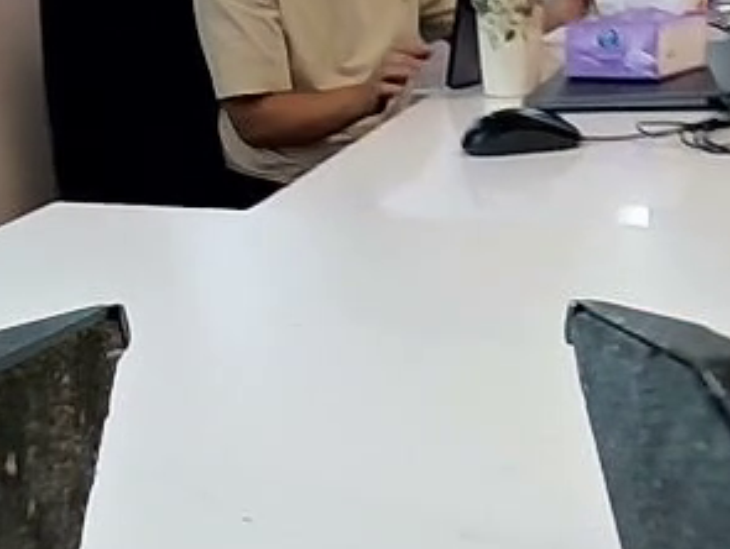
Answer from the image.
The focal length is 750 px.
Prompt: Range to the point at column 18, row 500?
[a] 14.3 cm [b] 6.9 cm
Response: b

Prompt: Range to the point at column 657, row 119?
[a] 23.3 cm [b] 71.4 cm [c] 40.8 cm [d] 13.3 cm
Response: b

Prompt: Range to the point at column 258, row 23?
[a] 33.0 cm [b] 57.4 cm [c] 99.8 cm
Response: c

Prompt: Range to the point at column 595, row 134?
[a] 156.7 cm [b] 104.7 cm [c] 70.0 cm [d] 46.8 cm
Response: c

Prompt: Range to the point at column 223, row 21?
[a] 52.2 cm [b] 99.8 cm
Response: b

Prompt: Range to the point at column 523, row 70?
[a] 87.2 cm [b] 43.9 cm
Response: a

